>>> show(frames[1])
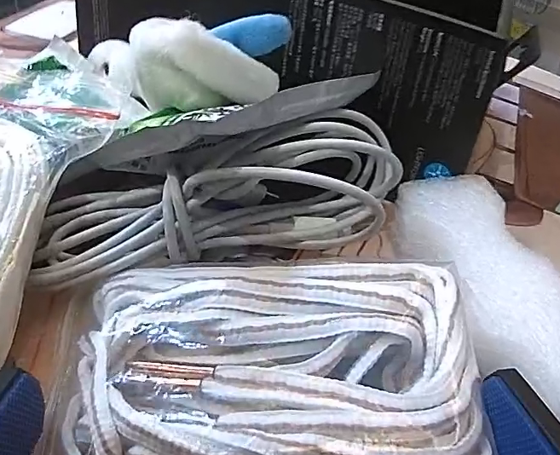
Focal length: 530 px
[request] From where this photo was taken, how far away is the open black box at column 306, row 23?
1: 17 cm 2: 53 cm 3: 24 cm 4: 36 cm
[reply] 1
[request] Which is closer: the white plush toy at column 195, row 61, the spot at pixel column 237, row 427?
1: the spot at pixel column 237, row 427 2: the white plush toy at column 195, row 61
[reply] 1
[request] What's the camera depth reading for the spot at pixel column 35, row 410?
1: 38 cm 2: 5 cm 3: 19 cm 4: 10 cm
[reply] 4
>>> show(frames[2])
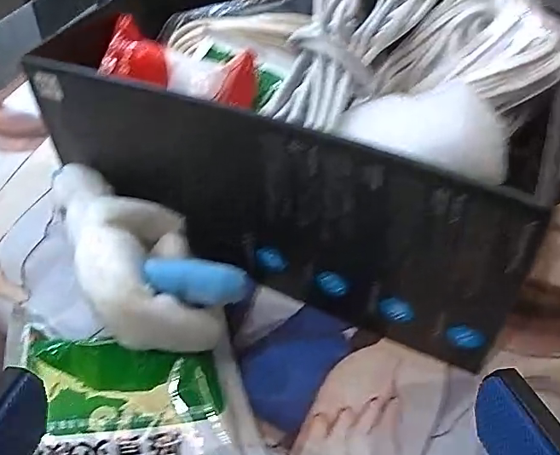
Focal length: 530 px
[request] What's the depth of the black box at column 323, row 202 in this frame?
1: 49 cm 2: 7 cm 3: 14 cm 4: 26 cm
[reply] 3
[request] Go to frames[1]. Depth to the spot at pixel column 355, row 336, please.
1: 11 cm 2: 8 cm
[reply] 1
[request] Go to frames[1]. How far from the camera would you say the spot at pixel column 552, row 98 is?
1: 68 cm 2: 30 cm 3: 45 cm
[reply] 2
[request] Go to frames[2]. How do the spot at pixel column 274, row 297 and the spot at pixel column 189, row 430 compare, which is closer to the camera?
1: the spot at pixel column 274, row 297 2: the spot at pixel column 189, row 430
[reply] 2
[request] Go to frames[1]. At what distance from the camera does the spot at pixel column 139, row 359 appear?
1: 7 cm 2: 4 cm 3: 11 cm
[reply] 3
